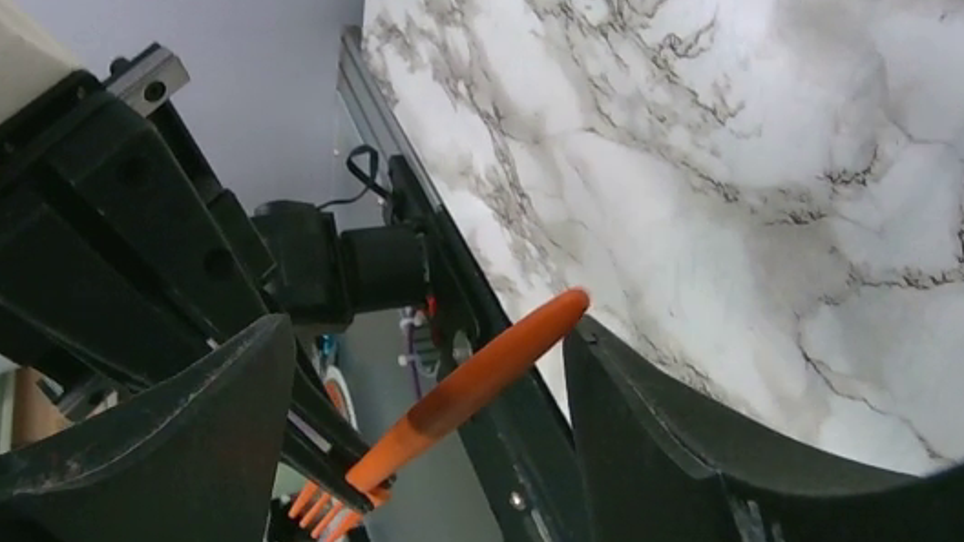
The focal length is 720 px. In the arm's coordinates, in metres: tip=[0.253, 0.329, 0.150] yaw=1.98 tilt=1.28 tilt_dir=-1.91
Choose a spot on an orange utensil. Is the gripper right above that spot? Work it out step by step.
Orange utensil: at (510, 354)
Where the gripper would land: (882, 272)
Gap right in the picture: about 0.014 m (measured parallel to the ground, though from here the point appears left of the landing spot)
Gap up in the picture: about -0.002 m
Picture right, in the arm's axes = (cos(yaw), sin(yaw)) = (cos(1.98), sin(1.98)) = (-0.398, 0.917)
Picture up, in the arm's axes = (-sin(yaw), cos(yaw)) = (-0.917, -0.398)
Move = gap right * picture right + gap up * picture up = 0.014 * (-0.398, 0.917) + (-0.002) * (-0.917, -0.398) = (-0.004, 0.014) m
New position = tip + move = (0.253, 0.329) + (-0.004, 0.014) = (0.249, 0.343) m
Distance to move = sqrt((-0.004)^2 + 0.014^2) = 0.015 m
Lined up (within 0.02 m)? 0.015 < 0.02, so yes
